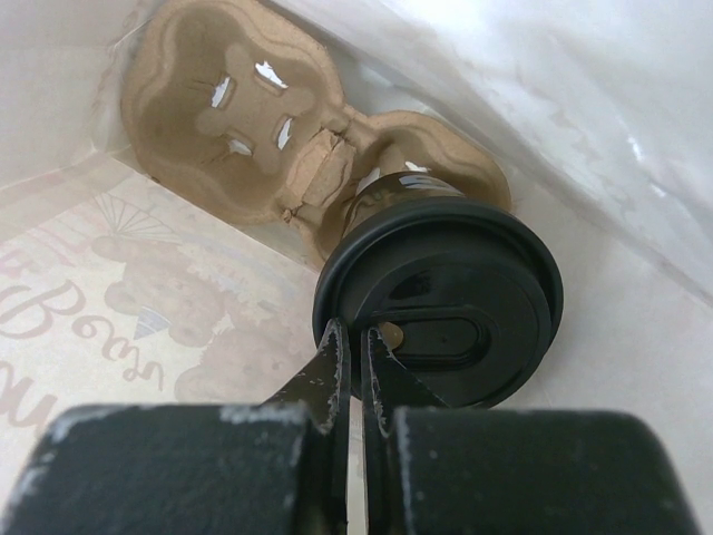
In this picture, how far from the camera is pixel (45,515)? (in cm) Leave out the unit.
2.9
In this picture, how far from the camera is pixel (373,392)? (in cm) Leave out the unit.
8.5
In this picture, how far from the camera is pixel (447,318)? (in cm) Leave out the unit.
14.1
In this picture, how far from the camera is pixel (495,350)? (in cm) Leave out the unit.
14.7
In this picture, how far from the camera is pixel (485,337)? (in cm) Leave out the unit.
14.6
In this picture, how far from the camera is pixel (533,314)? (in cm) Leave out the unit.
14.0
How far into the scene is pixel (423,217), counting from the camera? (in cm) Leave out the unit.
13.3
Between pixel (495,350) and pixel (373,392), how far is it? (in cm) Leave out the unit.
7.5
